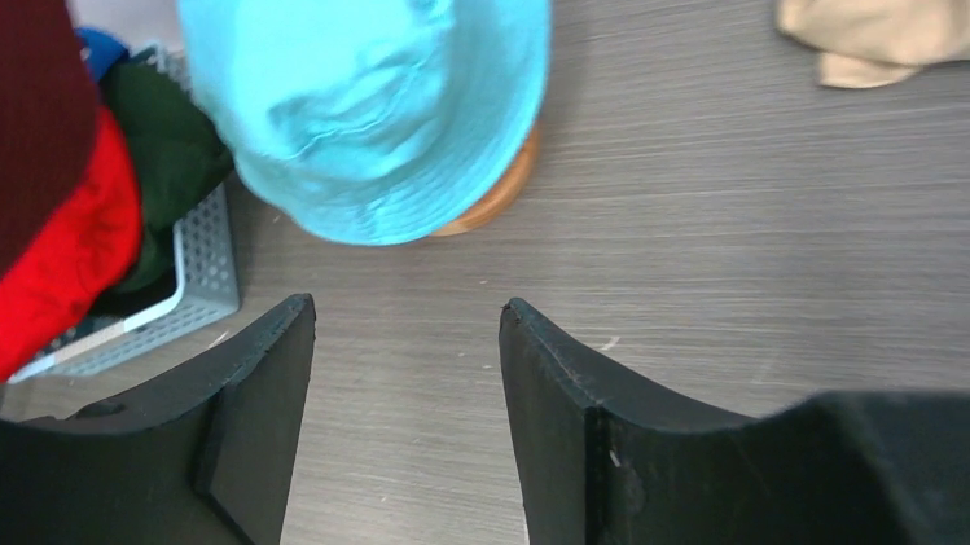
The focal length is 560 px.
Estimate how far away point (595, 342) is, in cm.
38.8
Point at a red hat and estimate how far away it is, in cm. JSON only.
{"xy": [79, 256], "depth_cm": 45.2}
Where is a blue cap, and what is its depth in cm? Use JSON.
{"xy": [365, 26], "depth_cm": 25.6}
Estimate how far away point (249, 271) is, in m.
0.53
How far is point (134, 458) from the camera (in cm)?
5.4
